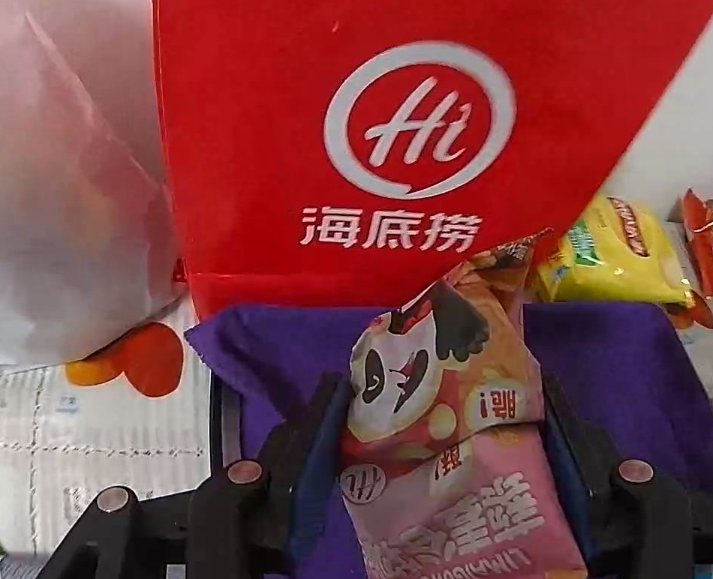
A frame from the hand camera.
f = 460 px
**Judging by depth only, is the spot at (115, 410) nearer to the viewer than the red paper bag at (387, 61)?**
No.

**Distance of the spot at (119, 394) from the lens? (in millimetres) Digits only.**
251

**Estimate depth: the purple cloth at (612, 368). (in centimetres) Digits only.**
30.4

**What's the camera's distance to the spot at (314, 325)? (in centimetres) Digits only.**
26.8

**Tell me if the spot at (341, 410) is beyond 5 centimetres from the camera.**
Yes.

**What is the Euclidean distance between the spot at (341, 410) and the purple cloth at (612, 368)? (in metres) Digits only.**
0.278

